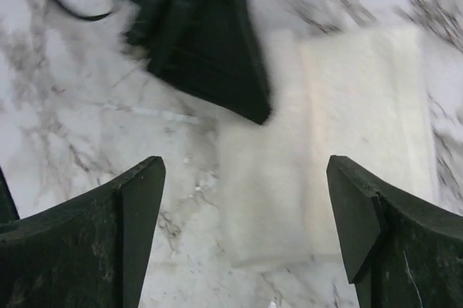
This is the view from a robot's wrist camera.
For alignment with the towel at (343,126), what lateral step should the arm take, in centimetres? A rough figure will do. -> 7 centimetres to the right.
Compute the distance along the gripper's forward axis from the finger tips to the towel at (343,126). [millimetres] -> Roughly 71 millimetres.
